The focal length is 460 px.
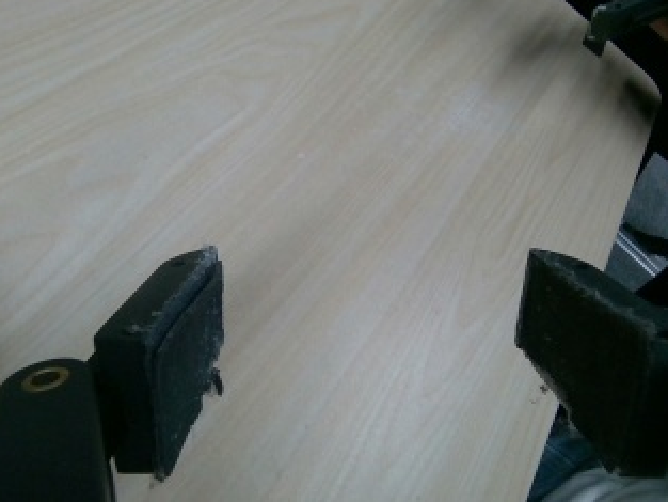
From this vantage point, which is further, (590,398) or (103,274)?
(103,274)

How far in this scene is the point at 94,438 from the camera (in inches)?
2.13

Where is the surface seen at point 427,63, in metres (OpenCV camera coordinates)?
(0.065, -0.130, 0.320)

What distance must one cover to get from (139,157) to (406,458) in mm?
182

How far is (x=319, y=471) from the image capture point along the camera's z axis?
18.8cm

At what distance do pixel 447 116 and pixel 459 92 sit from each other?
29 mm

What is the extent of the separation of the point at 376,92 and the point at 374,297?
13.6 cm

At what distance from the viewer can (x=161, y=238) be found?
0.202 metres

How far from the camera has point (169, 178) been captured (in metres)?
0.215

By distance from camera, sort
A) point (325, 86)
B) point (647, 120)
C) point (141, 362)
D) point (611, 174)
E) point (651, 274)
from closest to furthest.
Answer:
point (141, 362) < point (325, 86) < point (611, 174) < point (647, 120) < point (651, 274)

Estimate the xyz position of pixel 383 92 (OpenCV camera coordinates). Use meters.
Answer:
(0.031, -0.100, 0.292)

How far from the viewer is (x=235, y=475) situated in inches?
6.94

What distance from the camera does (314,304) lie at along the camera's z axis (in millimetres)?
216

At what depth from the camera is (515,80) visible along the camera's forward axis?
0.351 m

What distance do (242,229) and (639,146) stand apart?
13.51 inches

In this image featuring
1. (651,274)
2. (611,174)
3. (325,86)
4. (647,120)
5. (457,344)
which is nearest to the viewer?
(457,344)

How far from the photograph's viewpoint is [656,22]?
347mm

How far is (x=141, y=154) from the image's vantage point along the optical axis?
8.42 inches

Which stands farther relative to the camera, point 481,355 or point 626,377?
point 481,355

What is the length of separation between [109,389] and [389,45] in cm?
30.1

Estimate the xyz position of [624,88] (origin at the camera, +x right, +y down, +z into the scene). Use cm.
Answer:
(25.6, -14.3, 40.7)

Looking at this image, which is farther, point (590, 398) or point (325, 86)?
point (325, 86)

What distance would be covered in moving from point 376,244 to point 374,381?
2.75 inches
